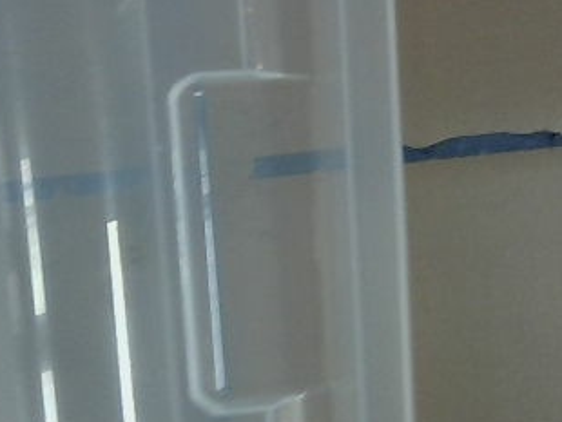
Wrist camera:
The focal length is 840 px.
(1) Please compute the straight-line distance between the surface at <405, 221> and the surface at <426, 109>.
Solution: approx. 5.5 centimetres
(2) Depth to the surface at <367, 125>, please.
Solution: approx. 40.1 centimetres
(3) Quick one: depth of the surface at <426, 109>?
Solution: approx. 40.5 centimetres
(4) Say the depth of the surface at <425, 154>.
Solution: approx. 40.7 centimetres
